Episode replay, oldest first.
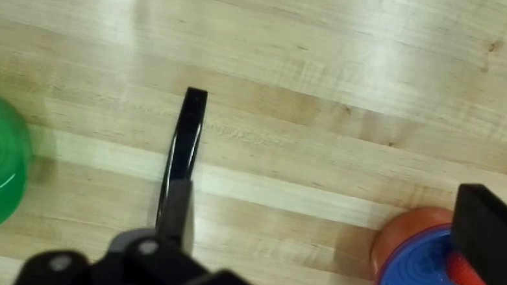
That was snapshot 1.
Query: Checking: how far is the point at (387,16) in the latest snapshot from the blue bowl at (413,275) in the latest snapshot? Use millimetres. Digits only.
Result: 227
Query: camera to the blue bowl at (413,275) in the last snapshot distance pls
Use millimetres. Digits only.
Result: 428
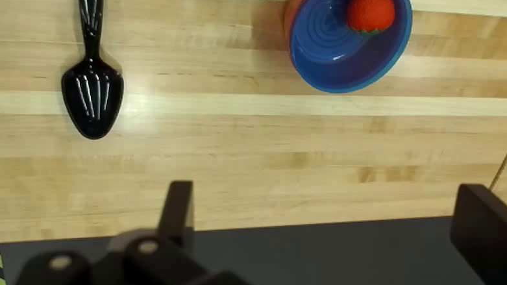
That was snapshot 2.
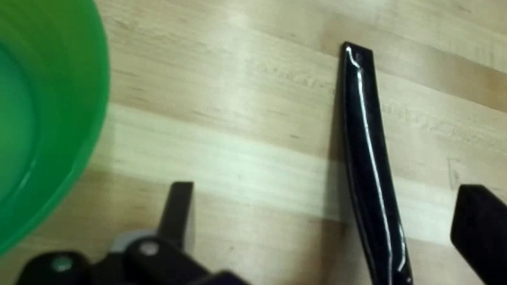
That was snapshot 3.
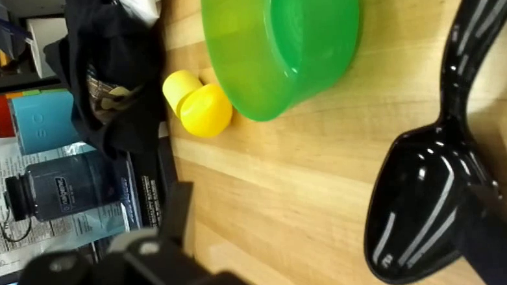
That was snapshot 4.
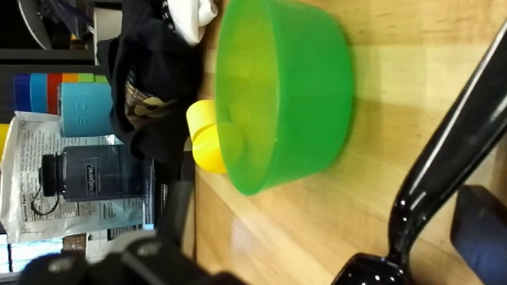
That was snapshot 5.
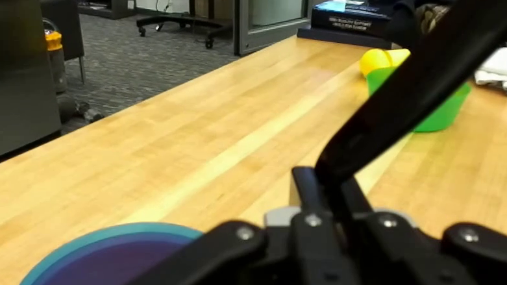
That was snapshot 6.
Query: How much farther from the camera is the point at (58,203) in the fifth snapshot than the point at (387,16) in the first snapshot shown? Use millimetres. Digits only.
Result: 371
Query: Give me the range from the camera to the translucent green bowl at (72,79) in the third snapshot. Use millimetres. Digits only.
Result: 146
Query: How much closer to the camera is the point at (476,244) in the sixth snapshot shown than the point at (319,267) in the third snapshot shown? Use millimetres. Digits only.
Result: 71
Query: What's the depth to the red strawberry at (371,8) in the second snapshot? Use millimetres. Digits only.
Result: 439
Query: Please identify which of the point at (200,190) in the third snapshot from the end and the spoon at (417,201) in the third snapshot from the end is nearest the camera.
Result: spoon at (417,201) in the third snapshot from the end
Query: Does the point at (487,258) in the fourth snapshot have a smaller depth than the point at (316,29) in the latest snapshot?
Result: yes
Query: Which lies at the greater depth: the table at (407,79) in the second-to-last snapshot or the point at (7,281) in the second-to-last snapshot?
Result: point at (7,281) in the second-to-last snapshot
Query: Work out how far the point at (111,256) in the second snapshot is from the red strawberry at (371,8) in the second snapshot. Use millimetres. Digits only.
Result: 384
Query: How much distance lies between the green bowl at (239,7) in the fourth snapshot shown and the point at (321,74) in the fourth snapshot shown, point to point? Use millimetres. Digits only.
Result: 101
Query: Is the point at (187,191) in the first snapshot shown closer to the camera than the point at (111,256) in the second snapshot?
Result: no
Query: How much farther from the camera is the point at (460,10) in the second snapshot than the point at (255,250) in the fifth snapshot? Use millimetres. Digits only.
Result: 110
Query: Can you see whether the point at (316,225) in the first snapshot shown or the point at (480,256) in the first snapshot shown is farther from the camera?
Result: point at (316,225) in the first snapshot shown
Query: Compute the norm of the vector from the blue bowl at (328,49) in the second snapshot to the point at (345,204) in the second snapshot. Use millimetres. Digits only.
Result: 236
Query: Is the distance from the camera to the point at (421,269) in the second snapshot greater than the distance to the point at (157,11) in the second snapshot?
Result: yes
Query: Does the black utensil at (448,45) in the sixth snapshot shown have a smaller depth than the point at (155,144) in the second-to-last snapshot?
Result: yes
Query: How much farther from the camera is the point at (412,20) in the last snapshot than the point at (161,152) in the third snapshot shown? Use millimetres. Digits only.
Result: 653
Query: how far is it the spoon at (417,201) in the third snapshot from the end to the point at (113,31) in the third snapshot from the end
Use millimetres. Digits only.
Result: 396
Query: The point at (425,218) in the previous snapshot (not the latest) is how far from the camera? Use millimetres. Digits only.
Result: 177
